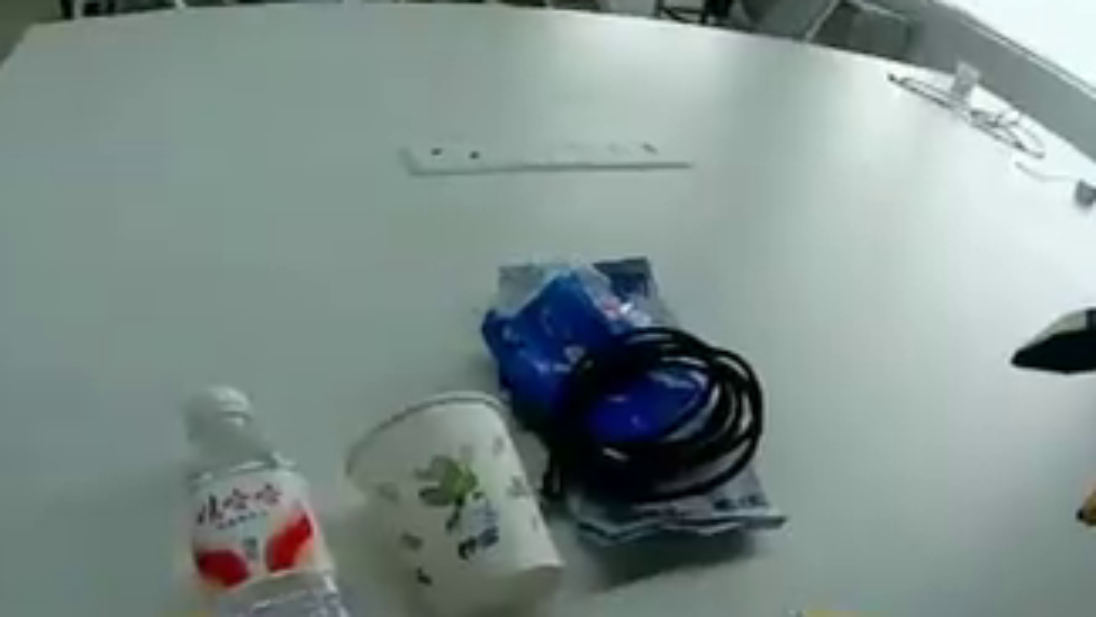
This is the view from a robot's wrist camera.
Range to the white power strip? Answer: Estimated at 24.0 inches.
I'd like the real length of the white paper cup seen at [440, 477], please. Answer: Around 3.5 inches, longest side.
How much is the width of the white paper cup seen at [440, 477]? Answer: Close to 2.3 inches.
